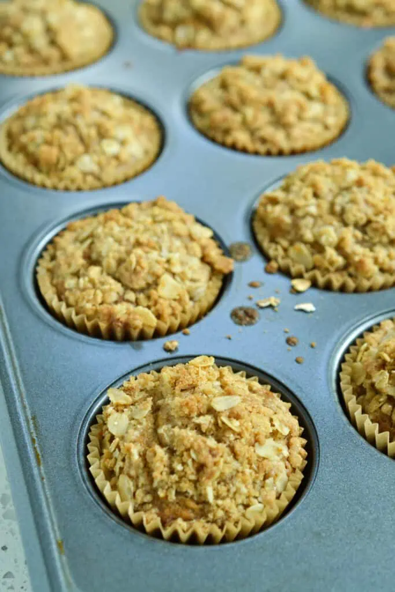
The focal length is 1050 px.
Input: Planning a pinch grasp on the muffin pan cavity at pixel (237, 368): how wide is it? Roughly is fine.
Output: I'd say 7 cm.
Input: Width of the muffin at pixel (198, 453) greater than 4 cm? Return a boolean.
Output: true
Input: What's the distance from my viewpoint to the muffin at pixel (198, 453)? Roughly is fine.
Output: The muffin at pixel (198, 453) sits about 30 cm away.
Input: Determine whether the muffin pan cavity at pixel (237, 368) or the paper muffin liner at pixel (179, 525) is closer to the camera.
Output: That would be the paper muffin liner.
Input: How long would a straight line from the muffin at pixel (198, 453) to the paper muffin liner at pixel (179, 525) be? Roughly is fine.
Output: I'd say 2 cm.
